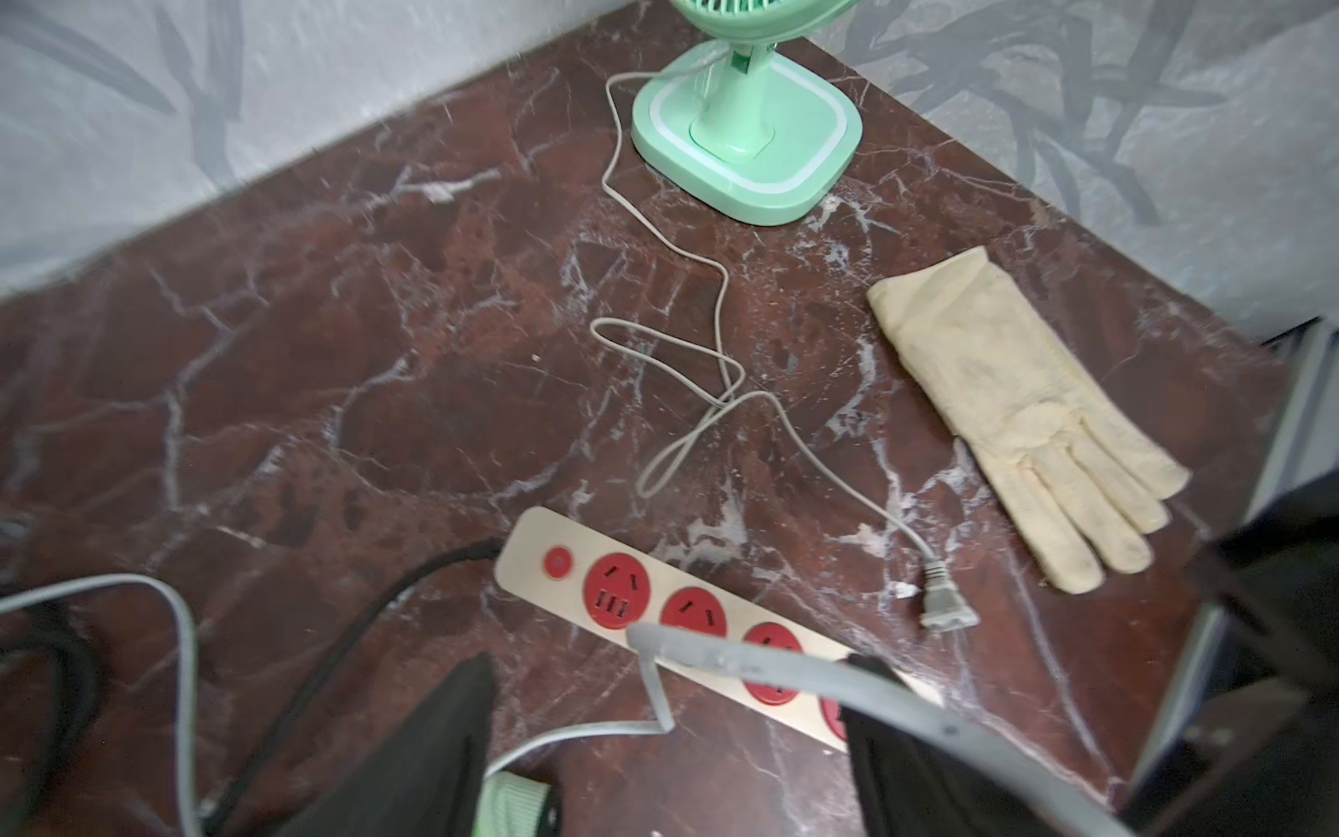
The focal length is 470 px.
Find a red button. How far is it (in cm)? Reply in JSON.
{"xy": [560, 556], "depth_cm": 26.0}
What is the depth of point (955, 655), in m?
0.286
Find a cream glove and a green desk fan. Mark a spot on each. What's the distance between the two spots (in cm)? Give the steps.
Cream glove: pixel (1076, 472), depth ≈ 33.1 cm
Green desk fan: pixel (746, 129), depth ≈ 40.3 cm
Offset in the image plane ≈ 34.7 cm
Depth offset = 40.3 - 33.1 = 7.2 cm
Straight-line distance = √(offset in the image plane² + depth offset²) = √(34.7² + 7.2²) = 35.4 cm
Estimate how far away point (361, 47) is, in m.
0.412
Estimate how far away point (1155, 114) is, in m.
0.423
